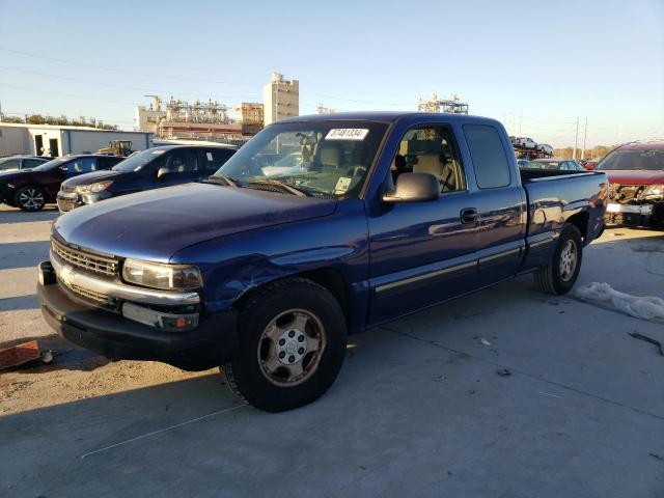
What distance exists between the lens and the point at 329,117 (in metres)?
4.31

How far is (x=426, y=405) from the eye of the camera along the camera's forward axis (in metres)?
3.41

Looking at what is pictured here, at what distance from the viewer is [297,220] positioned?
3186 mm

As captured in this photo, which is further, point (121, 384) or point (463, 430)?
point (121, 384)

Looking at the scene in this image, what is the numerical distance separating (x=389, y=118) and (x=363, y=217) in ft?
3.11

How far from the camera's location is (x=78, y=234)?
3.19 meters

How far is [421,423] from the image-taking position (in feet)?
10.4

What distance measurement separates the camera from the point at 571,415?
3309 millimetres

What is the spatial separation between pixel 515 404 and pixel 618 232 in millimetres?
9199

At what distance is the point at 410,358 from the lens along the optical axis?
4.18 m

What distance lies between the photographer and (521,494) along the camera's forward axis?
253 cm

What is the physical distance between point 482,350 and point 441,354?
385 mm

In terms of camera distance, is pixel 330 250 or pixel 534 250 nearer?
pixel 330 250

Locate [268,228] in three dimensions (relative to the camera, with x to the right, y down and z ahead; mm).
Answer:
(-366, -116, 3031)

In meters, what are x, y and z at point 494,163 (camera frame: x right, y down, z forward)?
(1.48, -0.78, 4.81)

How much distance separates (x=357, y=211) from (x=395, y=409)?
1293 millimetres

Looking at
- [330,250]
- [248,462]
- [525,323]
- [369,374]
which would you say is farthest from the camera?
[525,323]

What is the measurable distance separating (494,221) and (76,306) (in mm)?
3342

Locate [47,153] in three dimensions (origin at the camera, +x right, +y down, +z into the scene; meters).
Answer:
(-19.60, -6.60, 36.38)

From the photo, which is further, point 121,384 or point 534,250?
point 534,250

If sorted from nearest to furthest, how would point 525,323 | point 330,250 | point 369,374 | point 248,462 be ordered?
point 248,462 < point 330,250 < point 369,374 < point 525,323

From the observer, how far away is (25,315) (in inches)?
197

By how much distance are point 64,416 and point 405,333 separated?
276 centimetres
